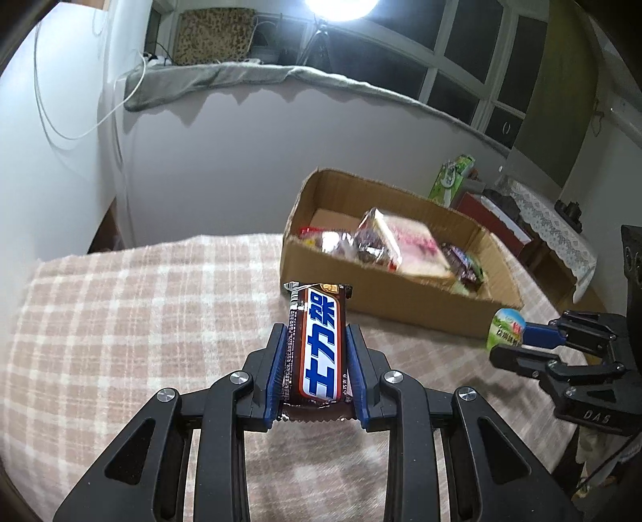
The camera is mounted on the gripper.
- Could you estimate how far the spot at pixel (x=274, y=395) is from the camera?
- About 0.079 m from the camera.
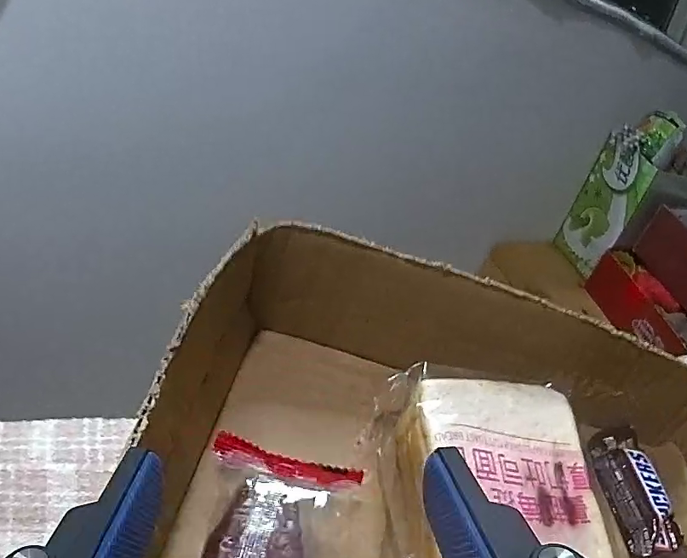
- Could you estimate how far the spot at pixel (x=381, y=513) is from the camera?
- About 0.196 m from the camera.
